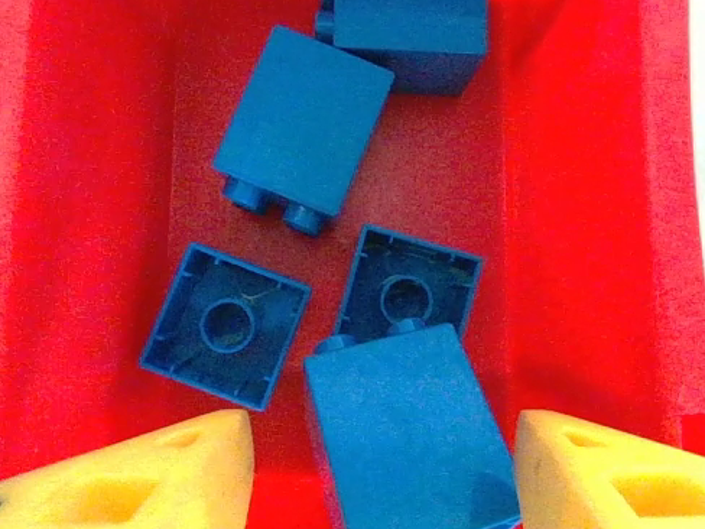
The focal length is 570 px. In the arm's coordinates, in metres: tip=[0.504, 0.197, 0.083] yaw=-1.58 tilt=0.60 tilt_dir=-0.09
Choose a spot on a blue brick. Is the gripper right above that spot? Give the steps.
Blue brick: at (411, 450)
Going straight down, the gripper lands at: (381, 424)
Error right in the image ≈ 0.006 m
Error up in the image ≈ -0.004 m
Image right, in the arm's axes = (cos(yaw), sin(yaw)) = (cos(-1.58), sin(-1.58)) = (-0.009, -1.000)
Image up, in the arm's axes = (-sin(yaw), cos(yaw)) = (1.000, -0.009)
Move = error right × image right + error up × image up = 0.006 × (-0.009, -1.000) + (-0.004) × (1.000, -0.009) = (-0.004, -0.006) m
Target = tip + move = (0.504, 0.197) + (-0.004, -0.006) = (0.500, 0.191) m
Distance to move = √((-0.004)² + (-0.006)²) = 0.007 m
Lined up (within 0.02 m)? 0.007 < 0.02, so yes
